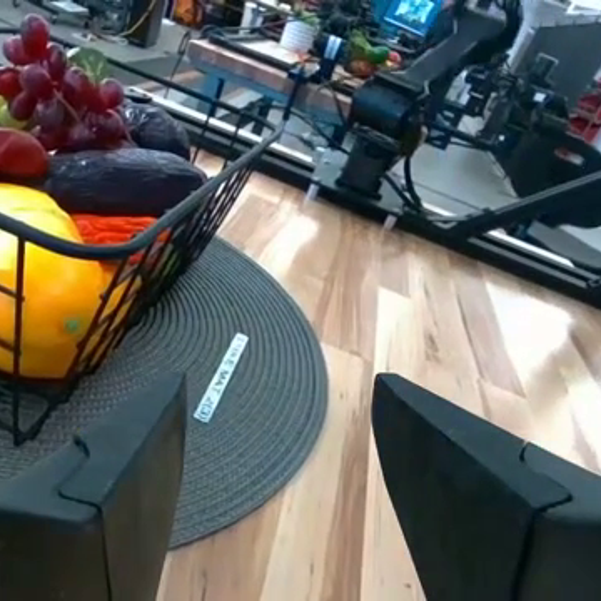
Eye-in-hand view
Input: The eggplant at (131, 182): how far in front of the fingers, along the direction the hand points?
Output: 21.1 centimetres along the approach axis.
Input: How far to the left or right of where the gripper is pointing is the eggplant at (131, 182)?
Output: Just about 7.2 centimetres left.
